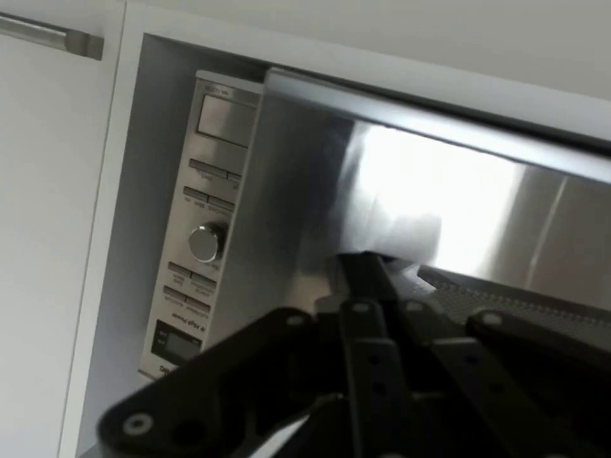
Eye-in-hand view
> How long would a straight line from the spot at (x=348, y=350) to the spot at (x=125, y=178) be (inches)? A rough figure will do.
Roughly 12 in in a straight line.
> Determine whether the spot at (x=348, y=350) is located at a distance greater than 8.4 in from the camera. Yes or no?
no
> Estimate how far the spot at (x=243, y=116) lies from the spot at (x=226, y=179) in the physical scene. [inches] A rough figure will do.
Roughly 2 in in a straight line.
